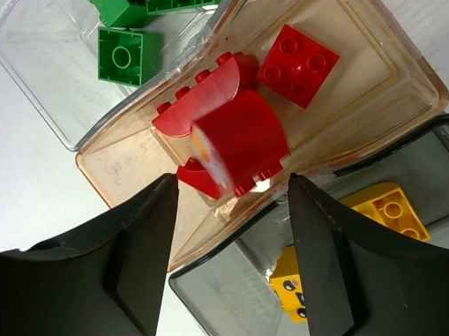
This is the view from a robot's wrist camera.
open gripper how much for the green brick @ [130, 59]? 3.7 cm wide.
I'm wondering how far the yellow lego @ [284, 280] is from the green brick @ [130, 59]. Approximately 15.5 cm.
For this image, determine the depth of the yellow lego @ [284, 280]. That's 19.7 cm.
